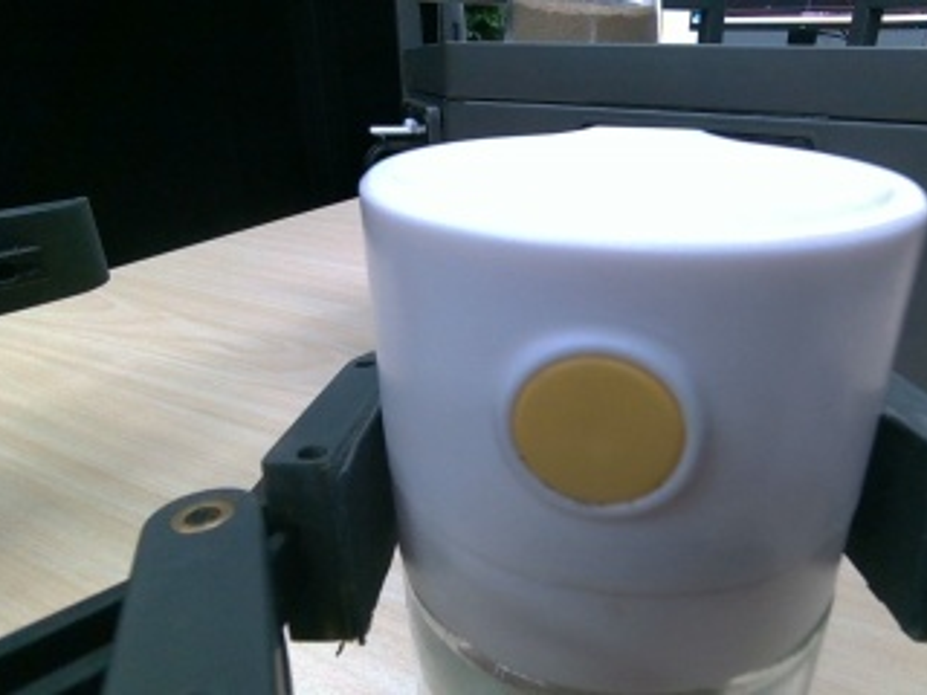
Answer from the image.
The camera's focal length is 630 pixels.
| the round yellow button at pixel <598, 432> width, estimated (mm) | 15 |
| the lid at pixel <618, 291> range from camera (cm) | 5 |
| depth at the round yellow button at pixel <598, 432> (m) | 0.06 |
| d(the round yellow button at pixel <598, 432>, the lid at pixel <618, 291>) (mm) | 13 |
